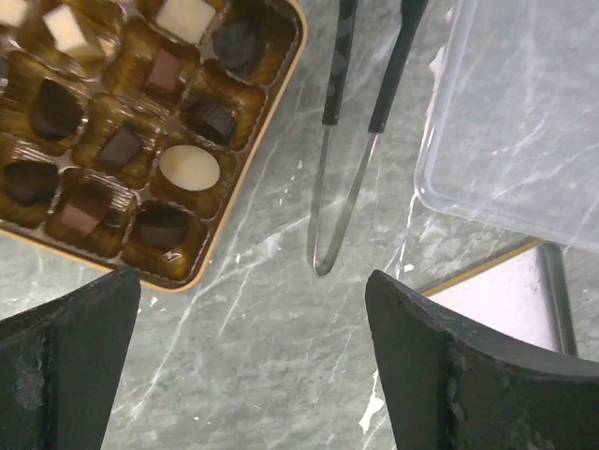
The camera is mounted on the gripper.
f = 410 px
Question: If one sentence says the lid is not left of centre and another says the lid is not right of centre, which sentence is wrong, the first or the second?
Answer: the second

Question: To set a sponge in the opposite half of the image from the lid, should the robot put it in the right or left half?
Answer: left

